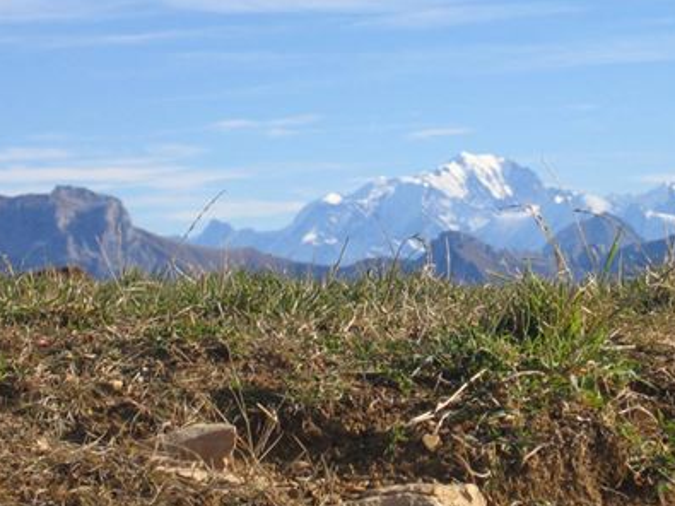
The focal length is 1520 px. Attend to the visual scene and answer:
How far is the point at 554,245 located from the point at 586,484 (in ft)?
4.49

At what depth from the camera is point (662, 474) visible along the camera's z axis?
5150 mm

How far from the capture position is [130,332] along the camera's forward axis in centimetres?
603

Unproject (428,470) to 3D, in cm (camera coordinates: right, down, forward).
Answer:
(31, 74, 514)

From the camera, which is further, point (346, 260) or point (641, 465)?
point (346, 260)

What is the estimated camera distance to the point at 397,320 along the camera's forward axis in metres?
6.23

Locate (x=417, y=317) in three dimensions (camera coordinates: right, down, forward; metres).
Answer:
(0.33, 0.26, 6.25)

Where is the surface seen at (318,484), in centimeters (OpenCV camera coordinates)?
(-6, 78, 510)

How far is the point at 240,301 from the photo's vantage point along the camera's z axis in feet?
21.8

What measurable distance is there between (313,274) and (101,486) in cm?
267

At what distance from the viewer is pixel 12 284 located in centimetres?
688

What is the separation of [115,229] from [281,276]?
1134 mm

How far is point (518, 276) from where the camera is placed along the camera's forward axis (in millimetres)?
6164

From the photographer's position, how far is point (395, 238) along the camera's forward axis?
7.95 m

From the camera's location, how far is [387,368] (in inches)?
220

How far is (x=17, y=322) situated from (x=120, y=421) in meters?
1.09

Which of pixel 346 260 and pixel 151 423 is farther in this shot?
pixel 346 260

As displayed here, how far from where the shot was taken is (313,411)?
540 centimetres

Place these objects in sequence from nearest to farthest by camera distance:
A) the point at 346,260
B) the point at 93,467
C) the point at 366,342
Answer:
1. the point at 93,467
2. the point at 366,342
3. the point at 346,260

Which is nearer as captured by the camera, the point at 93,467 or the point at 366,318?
the point at 93,467

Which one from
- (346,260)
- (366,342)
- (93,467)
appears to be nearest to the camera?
(93,467)

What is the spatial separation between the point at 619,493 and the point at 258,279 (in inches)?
96.7

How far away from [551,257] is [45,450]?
232 centimetres
